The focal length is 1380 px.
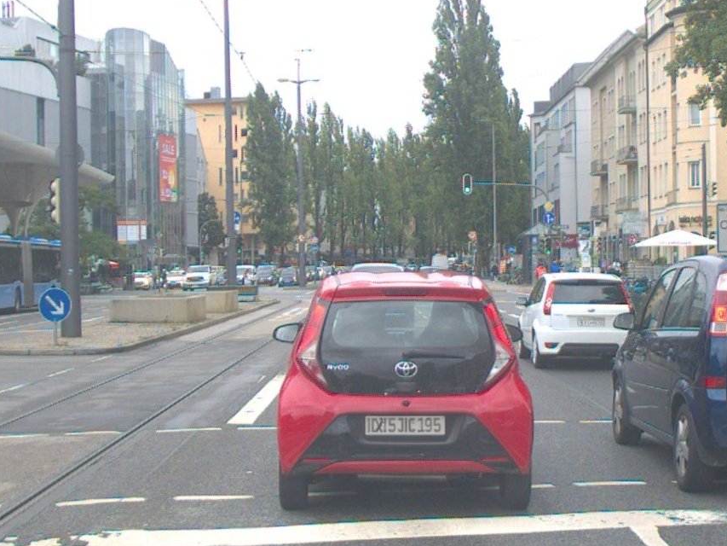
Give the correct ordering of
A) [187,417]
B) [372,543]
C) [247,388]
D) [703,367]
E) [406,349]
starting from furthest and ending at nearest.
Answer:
[247,388], [187,417], [703,367], [406,349], [372,543]

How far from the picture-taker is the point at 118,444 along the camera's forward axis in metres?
11.7

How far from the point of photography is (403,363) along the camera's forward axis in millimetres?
8166

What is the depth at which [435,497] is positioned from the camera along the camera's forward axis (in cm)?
901

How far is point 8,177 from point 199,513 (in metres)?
66.4

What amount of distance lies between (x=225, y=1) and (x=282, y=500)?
60.0 metres

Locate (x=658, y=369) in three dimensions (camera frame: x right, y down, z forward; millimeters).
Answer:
(2291, 714, 10625)

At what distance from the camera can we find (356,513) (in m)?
8.42

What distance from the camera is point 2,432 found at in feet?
42.9

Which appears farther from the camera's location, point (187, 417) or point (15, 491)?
point (187, 417)

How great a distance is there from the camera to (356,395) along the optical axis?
804 cm

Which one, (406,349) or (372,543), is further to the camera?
(406,349)

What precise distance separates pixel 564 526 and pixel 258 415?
6.53 metres

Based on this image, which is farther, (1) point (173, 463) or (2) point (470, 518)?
(1) point (173, 463)

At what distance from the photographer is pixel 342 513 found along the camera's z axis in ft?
27.8

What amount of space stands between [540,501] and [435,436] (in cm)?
76

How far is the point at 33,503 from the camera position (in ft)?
29.7

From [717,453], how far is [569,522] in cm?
127

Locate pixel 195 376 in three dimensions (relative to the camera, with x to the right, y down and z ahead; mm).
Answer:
(-2386, 1405, 19747)

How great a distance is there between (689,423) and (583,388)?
8.24 meters

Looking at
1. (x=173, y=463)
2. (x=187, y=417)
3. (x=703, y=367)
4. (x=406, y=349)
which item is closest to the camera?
(x=406, y=349)

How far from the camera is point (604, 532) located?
309 inches

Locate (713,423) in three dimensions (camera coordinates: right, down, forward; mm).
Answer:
(2263, 928, 8827)
